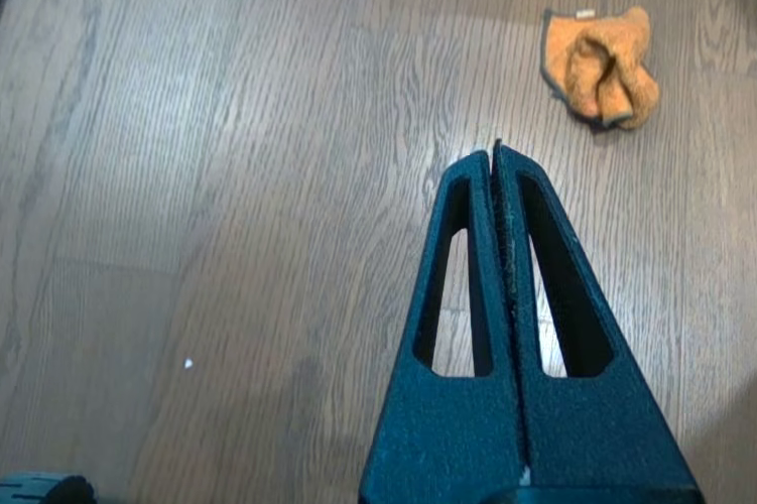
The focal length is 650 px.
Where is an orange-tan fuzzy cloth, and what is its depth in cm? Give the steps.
Location: (601, 81)
Edges: (597, 18), (602, 124)
Apparent span = √((602 - 597)² + (124 - 18)²) = 106 px
Physical span ≈ 11.0 cm
Depth = focal length × physical span / apparent span = 650 × 11.0 / 106 = 67.5 cm
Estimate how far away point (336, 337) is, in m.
0.64
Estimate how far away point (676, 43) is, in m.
0.73
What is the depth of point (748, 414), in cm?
62.4
